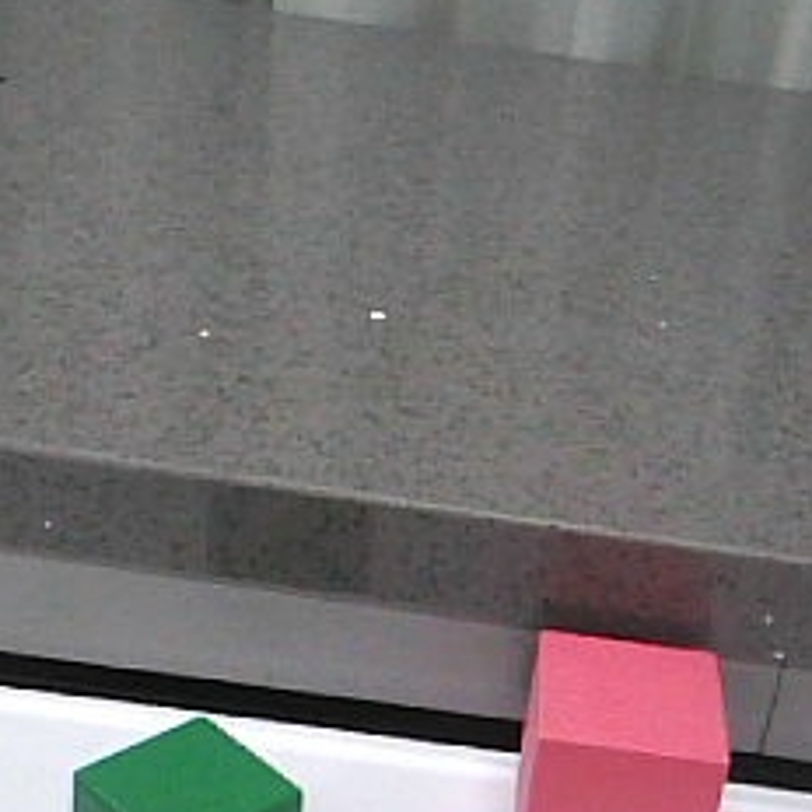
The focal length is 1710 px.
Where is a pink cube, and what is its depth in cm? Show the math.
Position in the image: (621, 778)
Opposite edges: (521, 759), (723, 784)
Size in the image = sqrt((723 - 521)^2 + (784 - 759)^2) = 204 px
Actual size ≈ 6.1 cm
Depth = focal length * actual size / size in the image = 1710 * 6.1 / 204 = 51.1 cm
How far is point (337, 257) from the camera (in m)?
0.751
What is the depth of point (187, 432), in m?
0.588
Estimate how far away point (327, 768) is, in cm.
58.7
